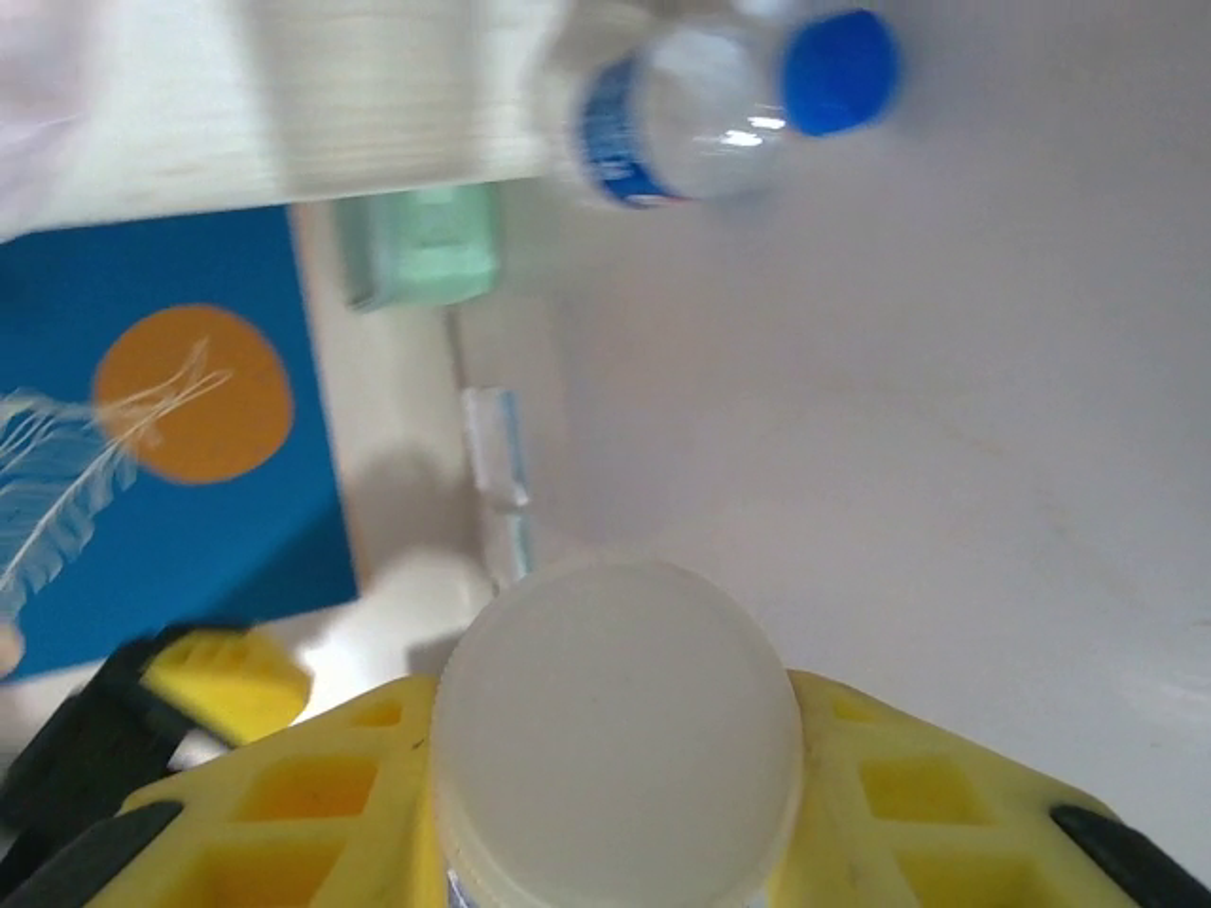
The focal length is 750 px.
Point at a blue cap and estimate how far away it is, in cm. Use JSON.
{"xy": [842, 57], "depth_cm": 19.5}
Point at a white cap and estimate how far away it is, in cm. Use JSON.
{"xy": [619, 733], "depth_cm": 7.0}
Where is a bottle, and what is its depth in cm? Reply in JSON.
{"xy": [678, 108], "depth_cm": 23.6}
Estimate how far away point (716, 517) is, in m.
0.35
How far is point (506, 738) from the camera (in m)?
0.07
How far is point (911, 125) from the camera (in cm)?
21.2
